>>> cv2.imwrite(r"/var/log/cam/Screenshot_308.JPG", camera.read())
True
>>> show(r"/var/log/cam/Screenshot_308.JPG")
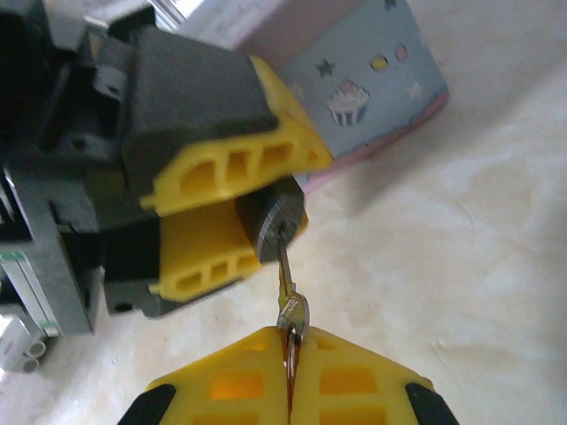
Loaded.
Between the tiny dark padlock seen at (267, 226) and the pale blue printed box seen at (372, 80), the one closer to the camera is the tiny dark padlock.
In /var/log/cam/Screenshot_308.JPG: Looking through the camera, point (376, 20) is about 4.6 inches away.
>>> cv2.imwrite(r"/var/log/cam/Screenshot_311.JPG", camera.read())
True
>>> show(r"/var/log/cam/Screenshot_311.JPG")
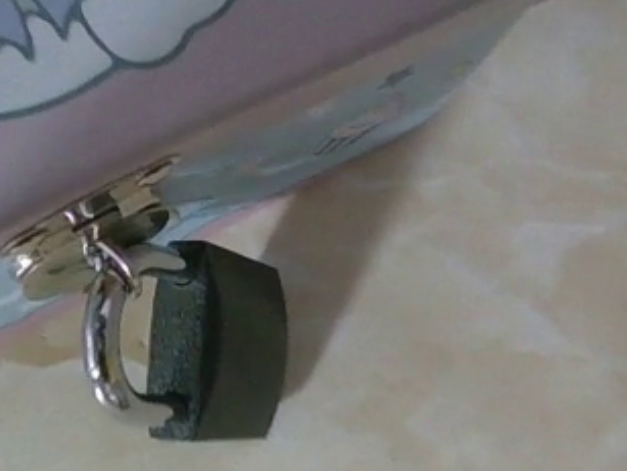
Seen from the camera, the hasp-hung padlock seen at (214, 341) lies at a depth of 4.9 inches.
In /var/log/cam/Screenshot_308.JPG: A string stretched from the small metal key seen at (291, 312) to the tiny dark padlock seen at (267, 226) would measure 1.2 inches.
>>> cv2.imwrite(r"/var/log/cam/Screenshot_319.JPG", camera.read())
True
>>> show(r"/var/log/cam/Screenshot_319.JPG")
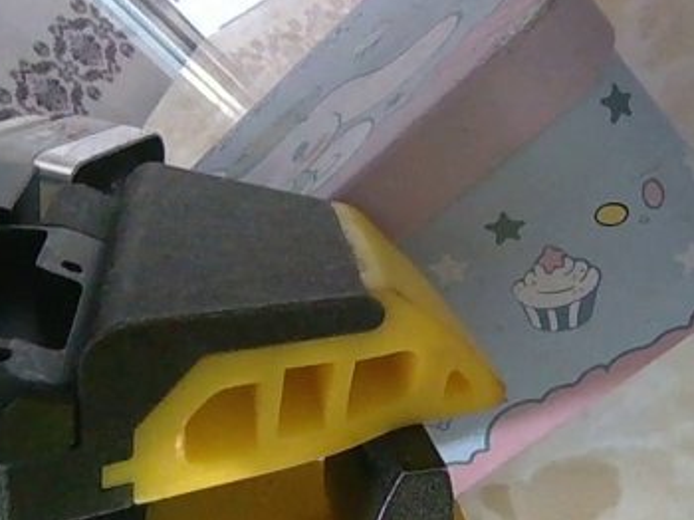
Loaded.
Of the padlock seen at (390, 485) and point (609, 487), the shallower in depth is the padlock seen at (390, 485).
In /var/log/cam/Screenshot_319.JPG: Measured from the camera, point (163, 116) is 26.8 inches away.
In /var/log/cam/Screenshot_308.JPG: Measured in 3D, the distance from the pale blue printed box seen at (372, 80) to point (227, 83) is 2.5 inches.
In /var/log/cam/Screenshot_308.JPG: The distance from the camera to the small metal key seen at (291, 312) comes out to 3.7 inches.
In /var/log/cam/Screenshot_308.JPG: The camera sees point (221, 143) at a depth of 3.3 inches.
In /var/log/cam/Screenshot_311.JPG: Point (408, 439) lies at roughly 6.2 inches from the camera.
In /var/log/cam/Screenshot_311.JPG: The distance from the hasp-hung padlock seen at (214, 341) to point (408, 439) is 2.0 inches.
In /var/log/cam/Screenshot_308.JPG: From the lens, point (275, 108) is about 3.7 inches away.
